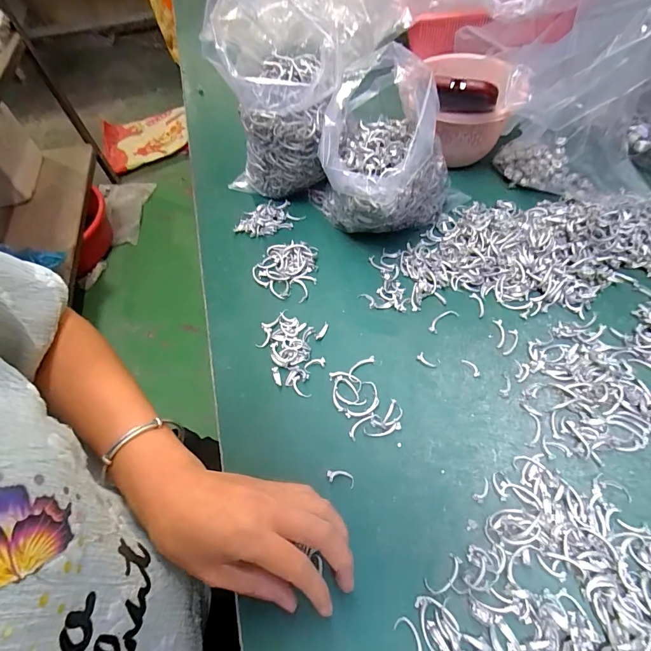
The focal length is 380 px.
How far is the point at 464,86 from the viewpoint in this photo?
0.385 m

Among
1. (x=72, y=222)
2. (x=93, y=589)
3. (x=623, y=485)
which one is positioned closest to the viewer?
(x=93, y=589)

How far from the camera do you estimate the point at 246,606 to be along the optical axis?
25.9 cm

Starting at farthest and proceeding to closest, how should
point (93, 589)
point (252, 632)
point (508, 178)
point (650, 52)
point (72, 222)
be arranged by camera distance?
point (72, 222) → point (508, 178) → point (650, 52) → point (252, 632) → point (93, 589)

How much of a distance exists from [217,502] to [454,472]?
0.602 feet

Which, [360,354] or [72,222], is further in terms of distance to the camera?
[72,222]

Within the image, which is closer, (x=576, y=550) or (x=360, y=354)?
(x=576, y=550)

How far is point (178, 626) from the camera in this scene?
241 millimetres

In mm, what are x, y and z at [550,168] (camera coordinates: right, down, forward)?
(270, -188, 458)

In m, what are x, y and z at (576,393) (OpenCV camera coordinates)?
(0.215, 0.058, 0.326)

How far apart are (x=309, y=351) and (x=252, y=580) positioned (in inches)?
7.46

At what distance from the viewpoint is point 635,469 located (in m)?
0.297

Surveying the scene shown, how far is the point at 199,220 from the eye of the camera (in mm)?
485

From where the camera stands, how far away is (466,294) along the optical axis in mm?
397

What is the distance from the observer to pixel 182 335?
50.80 inches

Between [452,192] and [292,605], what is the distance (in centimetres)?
43.6

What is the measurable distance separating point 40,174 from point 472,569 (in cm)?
180.8

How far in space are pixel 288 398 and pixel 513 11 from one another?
0.583m

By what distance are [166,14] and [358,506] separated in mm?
1689

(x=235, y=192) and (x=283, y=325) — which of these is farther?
(x=235, y=192)

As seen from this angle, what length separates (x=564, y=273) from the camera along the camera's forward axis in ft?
1.268

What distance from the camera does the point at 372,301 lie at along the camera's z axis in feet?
1.296

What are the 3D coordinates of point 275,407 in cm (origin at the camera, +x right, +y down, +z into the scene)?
(-4.5, 7.4, 34.2)
